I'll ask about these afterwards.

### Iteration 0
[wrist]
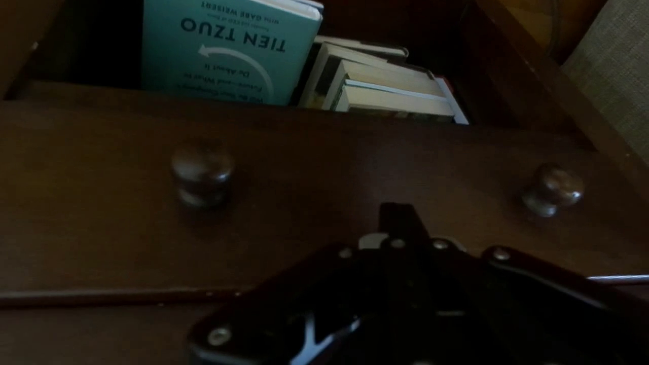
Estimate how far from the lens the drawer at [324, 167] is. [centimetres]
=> 20
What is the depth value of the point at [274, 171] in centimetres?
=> 19
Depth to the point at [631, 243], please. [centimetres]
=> 21

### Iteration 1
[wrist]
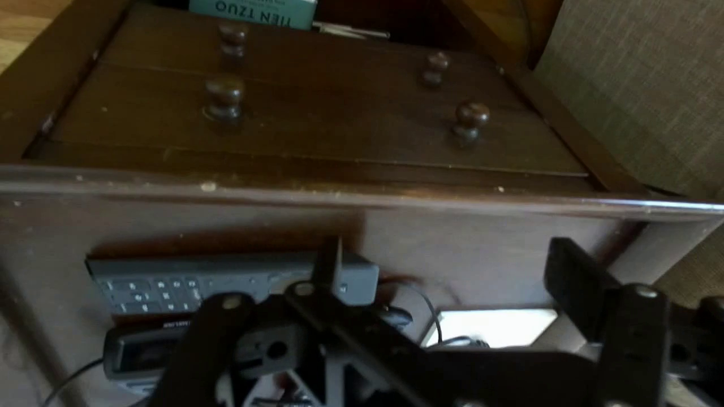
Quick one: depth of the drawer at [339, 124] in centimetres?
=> 31
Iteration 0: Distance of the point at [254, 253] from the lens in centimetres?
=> 16
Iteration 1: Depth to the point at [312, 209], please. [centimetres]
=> 26
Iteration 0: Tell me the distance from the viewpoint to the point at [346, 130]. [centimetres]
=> 23
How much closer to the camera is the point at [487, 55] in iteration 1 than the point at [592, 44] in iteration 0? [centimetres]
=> 15
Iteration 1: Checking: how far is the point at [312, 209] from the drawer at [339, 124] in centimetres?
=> 8
